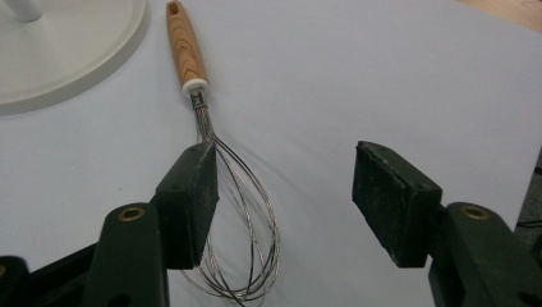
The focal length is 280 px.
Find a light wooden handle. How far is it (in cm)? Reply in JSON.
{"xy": [191, 72], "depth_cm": 21.0}
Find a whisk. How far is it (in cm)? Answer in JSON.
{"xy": [247, 193], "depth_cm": 18.8}
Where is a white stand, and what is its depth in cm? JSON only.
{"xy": [63, 50], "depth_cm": 23.8}
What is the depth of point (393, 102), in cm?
22.2
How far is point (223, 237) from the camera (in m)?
0.17
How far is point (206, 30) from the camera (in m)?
0.27
